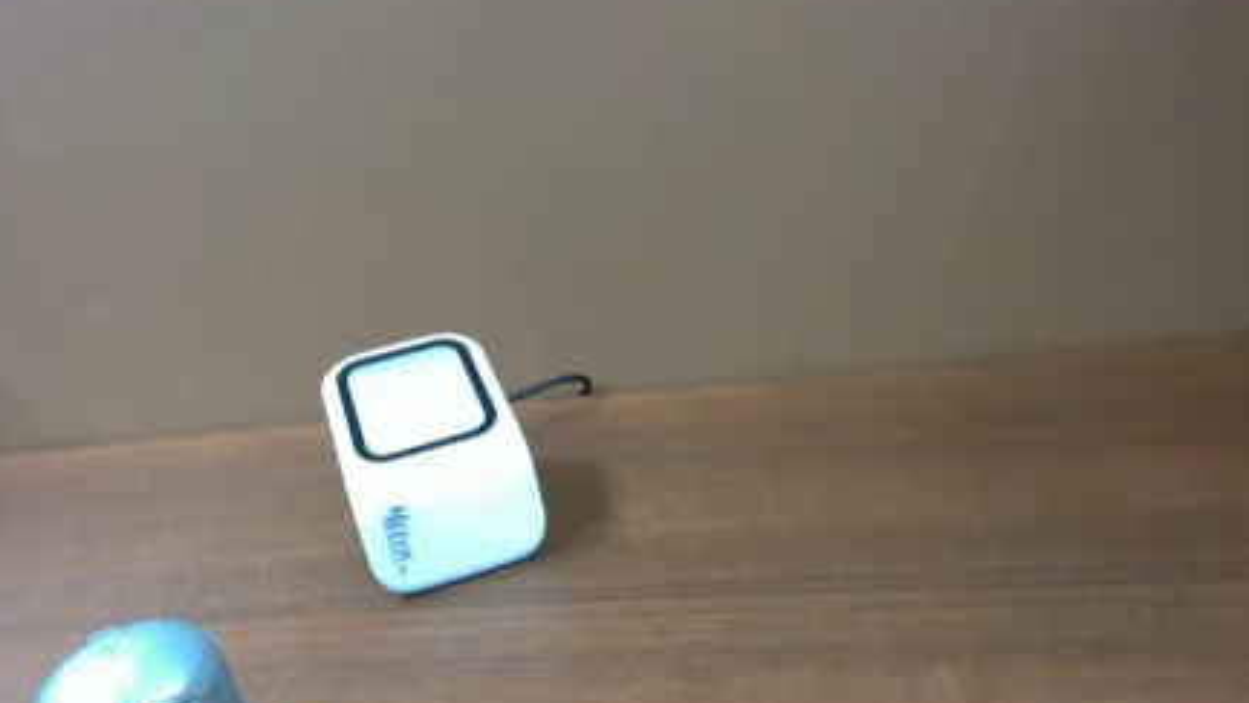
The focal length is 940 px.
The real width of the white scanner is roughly nine centimetres.
